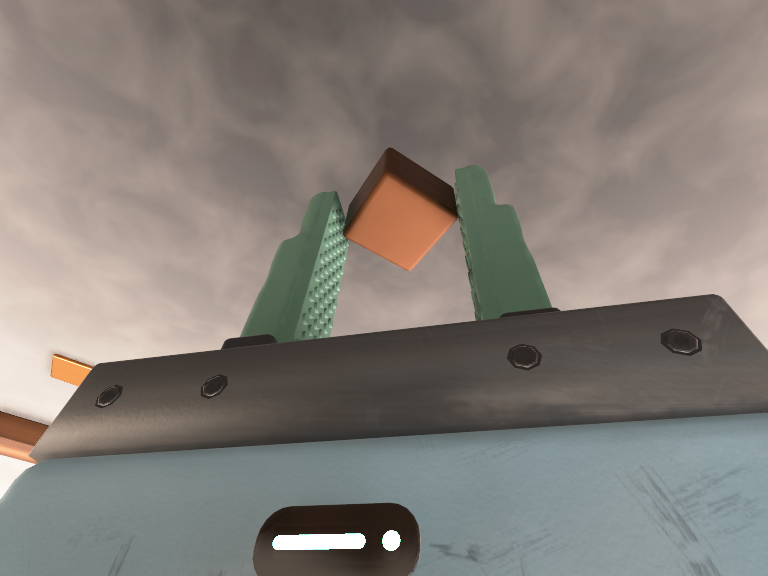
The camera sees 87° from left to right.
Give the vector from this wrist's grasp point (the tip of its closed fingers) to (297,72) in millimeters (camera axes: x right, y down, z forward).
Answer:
(-48, -75, 50)

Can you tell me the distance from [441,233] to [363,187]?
0.033 meters

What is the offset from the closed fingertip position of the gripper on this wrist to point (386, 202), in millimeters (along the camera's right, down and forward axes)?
(-5, 3, -17)

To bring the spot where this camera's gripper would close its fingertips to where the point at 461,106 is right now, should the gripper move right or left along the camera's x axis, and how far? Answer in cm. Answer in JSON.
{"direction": "right", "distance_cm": 3.4}

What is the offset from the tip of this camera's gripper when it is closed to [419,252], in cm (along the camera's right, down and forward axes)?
(0.7, 1.9, -0.5)

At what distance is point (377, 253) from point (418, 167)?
0.110 feet

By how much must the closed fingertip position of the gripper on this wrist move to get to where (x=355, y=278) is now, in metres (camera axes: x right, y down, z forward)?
(-0.026, 0.025, 0.136)

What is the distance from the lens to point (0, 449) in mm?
443

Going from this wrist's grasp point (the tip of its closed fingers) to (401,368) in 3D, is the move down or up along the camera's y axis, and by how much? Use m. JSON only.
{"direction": "down", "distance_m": 0.044}

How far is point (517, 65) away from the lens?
0.192 meters

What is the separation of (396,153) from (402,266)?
0.131ft

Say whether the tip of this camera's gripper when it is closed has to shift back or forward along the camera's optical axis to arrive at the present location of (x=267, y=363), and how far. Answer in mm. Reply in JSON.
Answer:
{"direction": "back", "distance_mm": 80}

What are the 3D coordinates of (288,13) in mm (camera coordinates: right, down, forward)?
(-43, -125, 183)

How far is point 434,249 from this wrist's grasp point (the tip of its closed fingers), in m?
0.119

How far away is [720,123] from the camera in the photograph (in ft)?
0.667

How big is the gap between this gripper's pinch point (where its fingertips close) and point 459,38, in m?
0.096

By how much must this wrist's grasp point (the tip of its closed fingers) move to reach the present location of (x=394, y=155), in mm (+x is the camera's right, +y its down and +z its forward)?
(-2, -14, -12)

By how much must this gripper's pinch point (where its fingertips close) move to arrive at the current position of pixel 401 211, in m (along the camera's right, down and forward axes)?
(0.000, 0.006, -0.015)

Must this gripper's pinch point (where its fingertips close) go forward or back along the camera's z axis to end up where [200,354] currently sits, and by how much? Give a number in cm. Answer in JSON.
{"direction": "back", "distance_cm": 7.5}

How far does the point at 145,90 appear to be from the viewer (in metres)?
0.209
